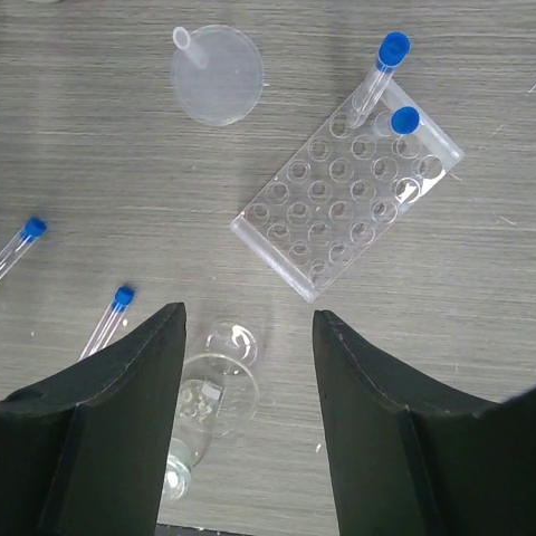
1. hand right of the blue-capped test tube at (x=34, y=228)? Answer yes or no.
Yes
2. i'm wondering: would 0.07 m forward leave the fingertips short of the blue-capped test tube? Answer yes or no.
Yes
